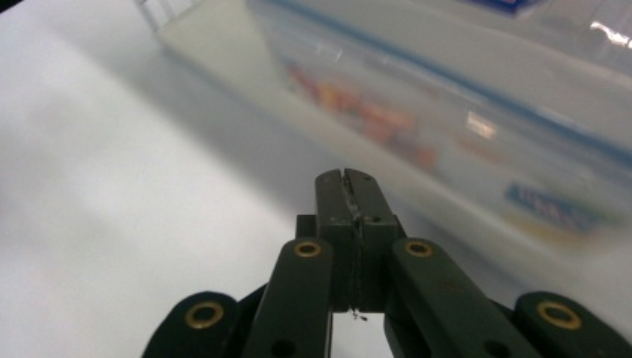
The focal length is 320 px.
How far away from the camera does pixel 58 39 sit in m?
0.280

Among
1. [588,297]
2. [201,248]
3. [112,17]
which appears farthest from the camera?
[112,17]

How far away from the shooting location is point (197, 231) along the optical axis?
7.18 inches

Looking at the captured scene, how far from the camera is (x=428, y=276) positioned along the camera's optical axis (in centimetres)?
6.3

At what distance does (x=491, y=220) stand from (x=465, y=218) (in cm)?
1.1

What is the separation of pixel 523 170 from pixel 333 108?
0.110m

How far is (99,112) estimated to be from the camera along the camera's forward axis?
235 millimetres

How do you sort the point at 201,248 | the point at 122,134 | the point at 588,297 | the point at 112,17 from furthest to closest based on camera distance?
the point at 112,17 → the point at 122,134 → the point at 201,248 → the point at 588,297

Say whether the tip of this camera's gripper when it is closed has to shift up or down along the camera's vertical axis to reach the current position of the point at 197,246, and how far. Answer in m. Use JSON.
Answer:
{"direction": "down", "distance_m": 0.029}

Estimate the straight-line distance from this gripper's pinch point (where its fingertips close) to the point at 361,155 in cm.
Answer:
7.5

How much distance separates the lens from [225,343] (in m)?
0.051

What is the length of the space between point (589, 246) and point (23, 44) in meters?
0.431

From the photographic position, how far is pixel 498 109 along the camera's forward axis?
0.185 meters

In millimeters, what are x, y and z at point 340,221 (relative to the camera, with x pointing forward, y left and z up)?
(82, -7, -11)

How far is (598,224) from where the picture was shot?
15.0 cm

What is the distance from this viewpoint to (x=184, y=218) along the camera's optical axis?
187 millimetres

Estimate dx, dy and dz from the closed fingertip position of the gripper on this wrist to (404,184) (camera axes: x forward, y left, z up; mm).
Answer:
(61, -39, 6)

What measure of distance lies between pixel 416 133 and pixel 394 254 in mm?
128

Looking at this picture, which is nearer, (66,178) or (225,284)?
(225,284)

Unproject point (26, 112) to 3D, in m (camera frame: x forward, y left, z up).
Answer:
(0.242, 0.217, 0.051)

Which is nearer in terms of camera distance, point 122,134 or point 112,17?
point 122,134

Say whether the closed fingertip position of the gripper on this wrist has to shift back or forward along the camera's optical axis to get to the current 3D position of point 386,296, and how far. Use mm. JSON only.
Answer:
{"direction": "back", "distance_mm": 34}

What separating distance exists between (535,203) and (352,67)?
0.132 metres

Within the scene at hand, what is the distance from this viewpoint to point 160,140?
21.6 centimetres

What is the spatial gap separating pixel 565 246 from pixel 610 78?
0.368 feet

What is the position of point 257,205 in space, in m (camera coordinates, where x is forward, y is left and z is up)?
(0.185, 0.033, -0.014)

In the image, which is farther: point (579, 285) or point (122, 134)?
point (122, 134)
